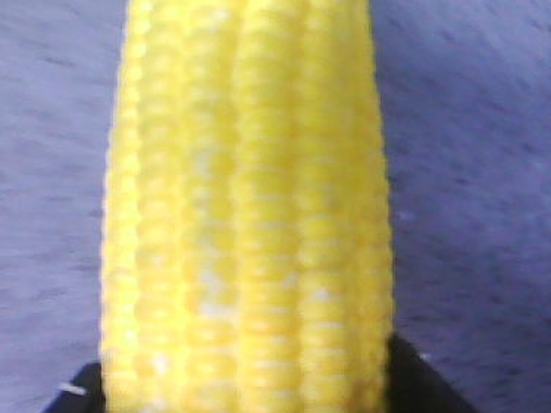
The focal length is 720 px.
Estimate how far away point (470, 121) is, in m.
0.203
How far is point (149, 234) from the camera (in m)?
0.098
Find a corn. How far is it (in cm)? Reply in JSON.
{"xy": [247, 256], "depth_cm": 9.4}
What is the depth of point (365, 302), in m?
0.101
